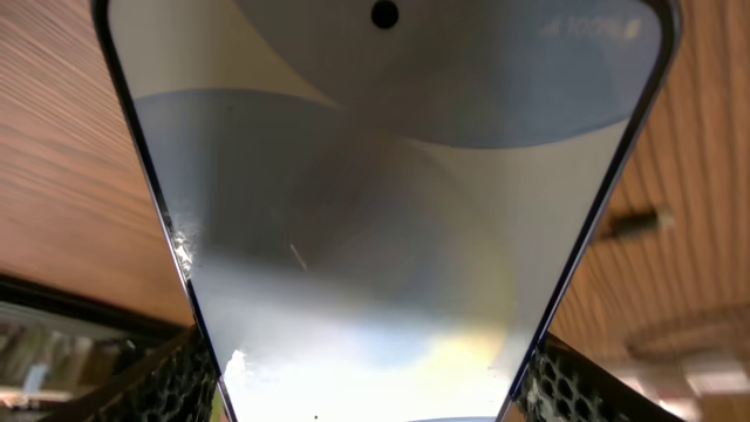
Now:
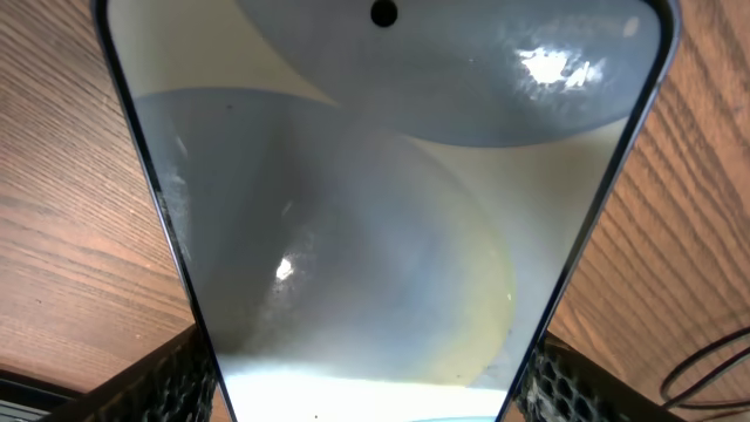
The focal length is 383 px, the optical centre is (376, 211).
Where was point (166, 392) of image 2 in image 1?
on the gripper
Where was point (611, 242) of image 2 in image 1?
[659, 249]
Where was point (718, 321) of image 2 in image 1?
[708, 309]
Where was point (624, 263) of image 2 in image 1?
[660, 264]
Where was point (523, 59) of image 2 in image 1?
moved
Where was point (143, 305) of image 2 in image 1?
hidden
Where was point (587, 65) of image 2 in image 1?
moved
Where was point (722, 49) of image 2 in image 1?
out of view
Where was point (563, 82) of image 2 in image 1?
moved
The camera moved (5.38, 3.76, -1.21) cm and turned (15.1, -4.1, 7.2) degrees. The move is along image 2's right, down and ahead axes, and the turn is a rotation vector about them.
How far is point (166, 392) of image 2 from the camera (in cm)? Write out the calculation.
In image 1: it moves with the camera, so can't triangulate
Estimated depth ≈ 7.1 cm
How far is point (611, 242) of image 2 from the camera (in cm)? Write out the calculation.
In image 1: (659, 249)
Lens distortion: small
Corrected for the turn = (659, 249) rotated by (-15.1, 4.1, -7.2) degrees = (730, 319)
Parallax in x = 730 − 611 = 119 px
Pixels from centre = 730 − 376 = 354 px
Depth = (focal length × move right − pixels from centre × move ahead) / parallax = (383 × 5.38 − 354 × (-1.21)) / 119 = (2060.54 − (-428.34)) / 119 = 2488.88 / 119 = 20.9 cm
